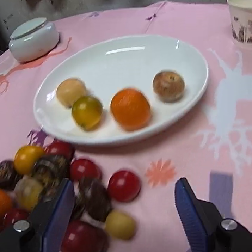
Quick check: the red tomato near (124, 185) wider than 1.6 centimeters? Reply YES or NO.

YES

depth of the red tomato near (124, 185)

Approx. 19.3 centimeters

